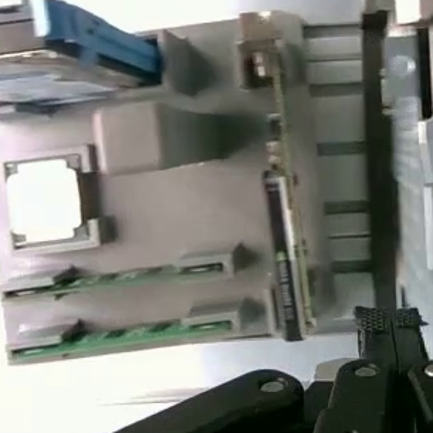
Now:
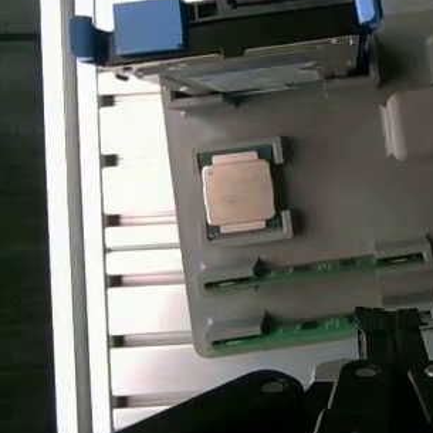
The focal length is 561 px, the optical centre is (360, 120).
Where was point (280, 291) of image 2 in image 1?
[85, 300]
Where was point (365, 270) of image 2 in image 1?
[168, 279]
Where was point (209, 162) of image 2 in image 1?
[15, 171]
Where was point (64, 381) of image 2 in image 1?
out of view
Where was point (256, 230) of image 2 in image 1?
[63, 239]
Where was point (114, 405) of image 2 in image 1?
out of view
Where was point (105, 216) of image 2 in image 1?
out of view
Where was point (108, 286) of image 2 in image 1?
out of view
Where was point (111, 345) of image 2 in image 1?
out of view
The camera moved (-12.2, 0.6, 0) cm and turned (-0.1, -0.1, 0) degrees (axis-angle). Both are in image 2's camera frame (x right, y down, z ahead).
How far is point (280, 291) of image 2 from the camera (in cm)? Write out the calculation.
Match in image 1: (85, 300)
Lens distortion: small
With the camera's turn undone = (85, 300) rotated by (0.1, 0.1, 0) degrees = (86, 299)
Disparity in x = 86 − 280 = -194 px
Pixels from centre = 86 − 360 = -274 px
Depth = (focal length × move right − pixels from centre × move ahead) ÷ disparity = (561 × (-12.2) − (-274) × 0) ÷ (-194) = (-6844.2 − 0) ÷ (-194) = -6844.2 ÷ (-194) = 35.3 cm
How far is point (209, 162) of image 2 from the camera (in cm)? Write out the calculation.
Match in image 1: (15, 171)
Lens distortion: too large to triangulate
Estimated depth ≈ 35.2 cm
